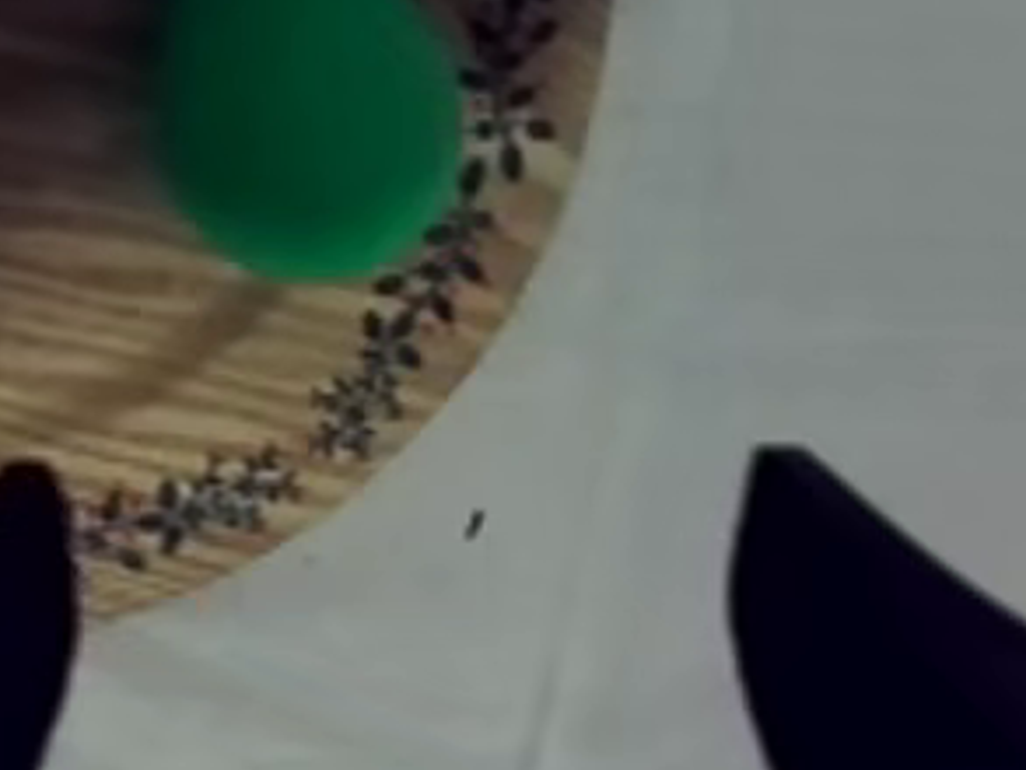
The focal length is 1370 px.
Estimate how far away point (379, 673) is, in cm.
34.5
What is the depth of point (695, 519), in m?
0.36
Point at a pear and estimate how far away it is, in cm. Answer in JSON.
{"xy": [309, 85], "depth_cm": 24.4}
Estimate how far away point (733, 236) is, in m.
0.34
